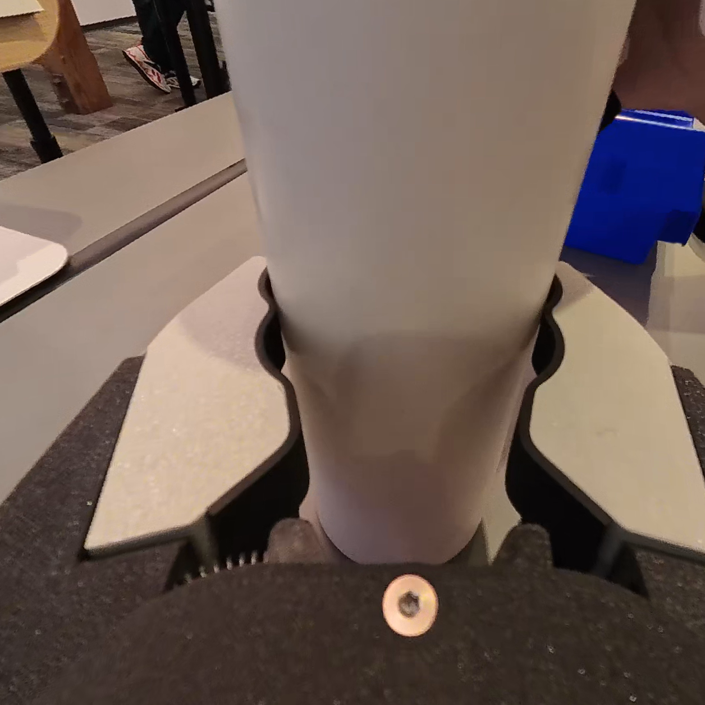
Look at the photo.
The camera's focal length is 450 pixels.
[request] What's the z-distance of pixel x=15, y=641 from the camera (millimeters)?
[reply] 60 millimeters
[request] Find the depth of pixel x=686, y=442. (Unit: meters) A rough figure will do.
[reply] 0.07 meters
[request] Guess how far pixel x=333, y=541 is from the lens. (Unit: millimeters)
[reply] 183 millimeters
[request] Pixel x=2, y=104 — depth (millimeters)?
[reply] 2836 millimeters
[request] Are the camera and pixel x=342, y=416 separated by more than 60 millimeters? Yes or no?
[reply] yes
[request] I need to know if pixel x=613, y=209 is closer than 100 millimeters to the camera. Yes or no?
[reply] no
